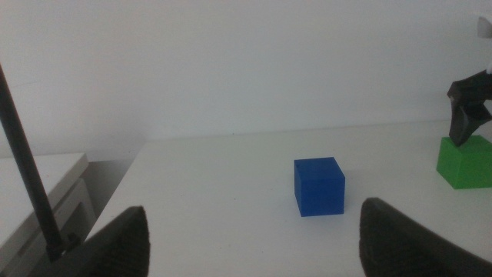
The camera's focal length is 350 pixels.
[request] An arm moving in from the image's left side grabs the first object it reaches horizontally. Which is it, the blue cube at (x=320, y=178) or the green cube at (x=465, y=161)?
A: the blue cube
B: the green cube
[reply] A
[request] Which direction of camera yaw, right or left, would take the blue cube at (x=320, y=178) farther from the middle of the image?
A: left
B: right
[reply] A
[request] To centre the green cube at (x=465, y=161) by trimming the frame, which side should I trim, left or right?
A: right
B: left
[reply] B
